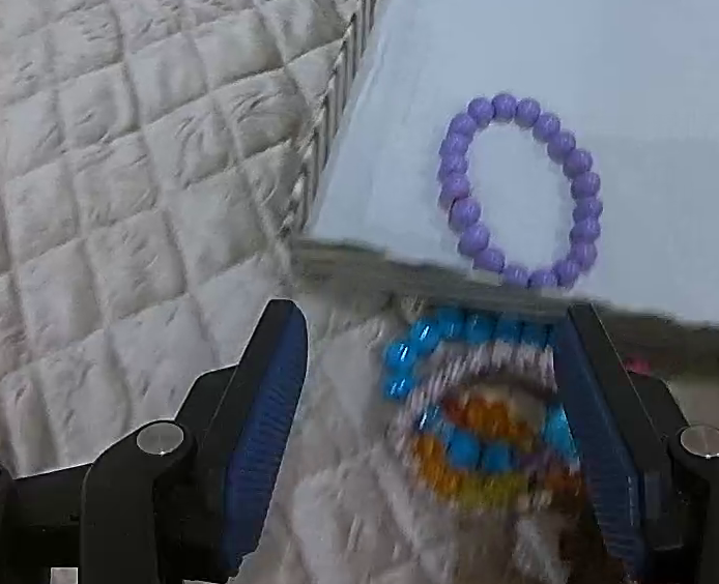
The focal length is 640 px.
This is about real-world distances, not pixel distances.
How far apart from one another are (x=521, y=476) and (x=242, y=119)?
15.6 centimetres

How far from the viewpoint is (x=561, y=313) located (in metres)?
0.18

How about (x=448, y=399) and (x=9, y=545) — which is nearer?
(x=9, y=545)

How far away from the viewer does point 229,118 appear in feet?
0.75

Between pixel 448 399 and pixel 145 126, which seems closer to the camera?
pixel 448 399

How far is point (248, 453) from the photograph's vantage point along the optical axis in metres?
0.09

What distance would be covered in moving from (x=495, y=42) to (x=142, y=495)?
0.721 ft

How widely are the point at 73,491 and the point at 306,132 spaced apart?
0.561 feet

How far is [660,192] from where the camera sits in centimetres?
21.6

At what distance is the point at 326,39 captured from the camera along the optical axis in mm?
242

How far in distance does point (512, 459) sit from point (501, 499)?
12 mm

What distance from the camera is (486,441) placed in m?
0.18

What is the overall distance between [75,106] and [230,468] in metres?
0.20

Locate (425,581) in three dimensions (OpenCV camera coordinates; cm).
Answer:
(1.7, 8.6, 17.4)

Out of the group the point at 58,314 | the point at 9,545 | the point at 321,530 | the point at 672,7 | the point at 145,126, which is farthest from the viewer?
the point at 672,7

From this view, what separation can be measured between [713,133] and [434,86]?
4.59 inches

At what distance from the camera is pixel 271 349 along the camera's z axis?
0.11 meters

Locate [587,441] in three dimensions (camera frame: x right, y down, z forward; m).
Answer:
(0.035, 0.024, 0.094)

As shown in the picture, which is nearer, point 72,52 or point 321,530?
point 321,530

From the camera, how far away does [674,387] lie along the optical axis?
7.68 inches

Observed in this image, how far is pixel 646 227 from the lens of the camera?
0.695 feet

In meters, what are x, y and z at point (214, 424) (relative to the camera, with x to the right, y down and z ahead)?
(-0.020, 0.019, 0.088)

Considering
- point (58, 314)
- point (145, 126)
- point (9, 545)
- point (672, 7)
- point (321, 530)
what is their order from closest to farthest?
1. point (9, 545)
2. point (321, 530)
3. point (58, 314)
4. point (145, 126)
5. point (672, 7)
